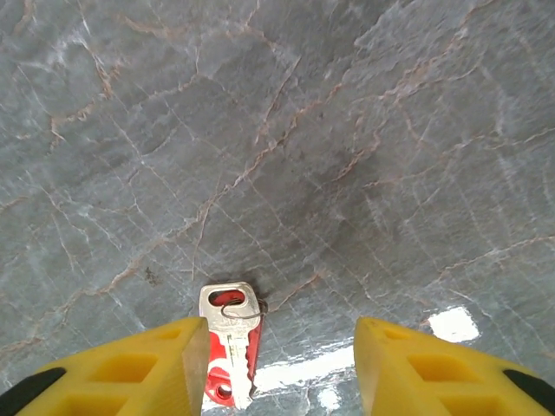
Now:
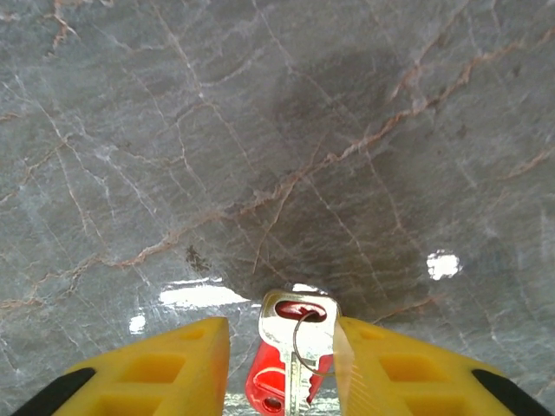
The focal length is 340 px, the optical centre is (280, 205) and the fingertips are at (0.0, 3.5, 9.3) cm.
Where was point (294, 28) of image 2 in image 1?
[191, 114]
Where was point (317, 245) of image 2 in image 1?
[231, 249]
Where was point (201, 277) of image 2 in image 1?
[157, 291]
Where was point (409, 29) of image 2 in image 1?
[256, 103]
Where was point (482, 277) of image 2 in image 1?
[345, 251]
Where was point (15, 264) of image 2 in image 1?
[21, 309]
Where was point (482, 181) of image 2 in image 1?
[323, 184]
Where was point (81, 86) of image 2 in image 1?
[68, 170]
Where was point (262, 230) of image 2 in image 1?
[193, 246]
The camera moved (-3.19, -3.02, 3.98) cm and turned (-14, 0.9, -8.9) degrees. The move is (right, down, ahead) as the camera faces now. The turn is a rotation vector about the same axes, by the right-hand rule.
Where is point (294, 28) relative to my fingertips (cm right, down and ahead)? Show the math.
Same point in image 1: (191, 114)
Lens distortion: small
With the camera's turn undone = (191, 114) rotated by (14, -0.9, 8.9) degrees = (199, 1)
Disparity in x = 199 − 294 = -95 px
Pixels from centre = 199 − 280 = -81 px
Depth = (focal length × move right − pixels from centre × move ahead) / disparity = (340 × (-3.19) − (-81) × 3.98) / (-95) = (-1084.6 − (-322.38)) / (-95) = -762.22 / (-95) = 8.0 cm
Right of the camera = (x − centre x) × depth / focal length = (294 − 280) × 8.0 / 340 = 0.3 cm
Down from the camera = (y − centre y) × depth / focal length = (28 − 205) × 8.0 / 340 = -4.2 cm
Offset = (right, down, depth) − fingertips = (0.3, -4.2, 8.0) − (0.0, 3.5, 9.3) = (0.3, -7.7, -1.3) cm
Between the fingers? no
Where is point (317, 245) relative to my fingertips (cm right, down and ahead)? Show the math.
Same point in image 1: (231, 249)
Lens distortion: small
With the camera's turn undone = (231, 249) rotated by (14, -0.9, 8.9) degrees = (226, 157)
Disparity in x = 226 − 317 = -91 px
Pixels from centre = 226 − 280 = -54 px
Depth = (focal length × move right − pixels from centre × move ahead) / disparity = (340 × (-3.19) − (-54) × 3.98) / (-91) = (-1084.6 − (-214.92)) / (-91) = -869.68 / (-91) = 9.6 cm
Right of the camera = (x − centre x) × depth / focal length = (317 − 280) × 9.6 / 340 = 1.0 cm
Down from the camera = (y − centre y) × depth / focal length = (245 − 205) × 9.6 / 340 = 1.1 cm
Offset = (right, down, depth) − fingertips = (1.0, 1.1, 9.6) − (0.0, 3.5, 9.3) = (1.0, -2.4, 0.3) cm
Between the fingers? no
